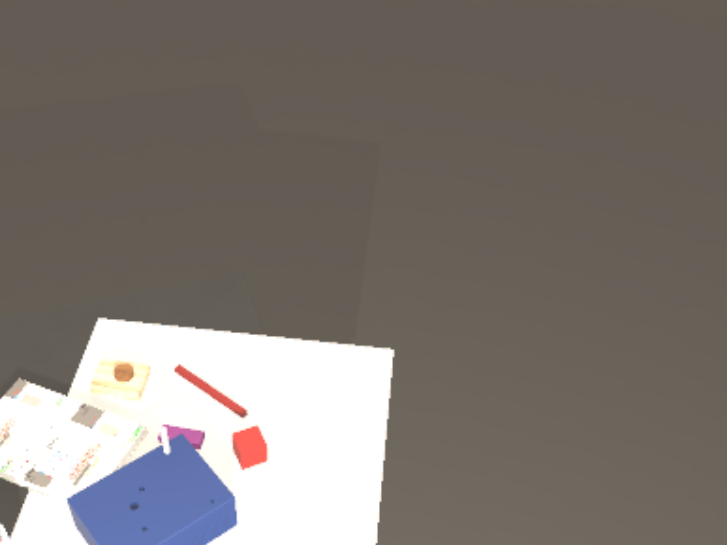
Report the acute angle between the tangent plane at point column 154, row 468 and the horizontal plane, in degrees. 0°
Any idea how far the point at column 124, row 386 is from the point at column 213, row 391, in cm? 12 cm
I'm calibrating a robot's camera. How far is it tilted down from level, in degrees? 44°
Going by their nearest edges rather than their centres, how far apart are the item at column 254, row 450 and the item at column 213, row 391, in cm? 4 cm
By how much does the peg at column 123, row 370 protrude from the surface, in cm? 1 cm
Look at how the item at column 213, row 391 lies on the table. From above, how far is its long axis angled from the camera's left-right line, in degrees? 38°
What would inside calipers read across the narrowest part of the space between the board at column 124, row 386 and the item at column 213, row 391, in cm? 3 cm
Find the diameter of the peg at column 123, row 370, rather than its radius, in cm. 3 cm
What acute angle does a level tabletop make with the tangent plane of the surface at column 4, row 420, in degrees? 0°
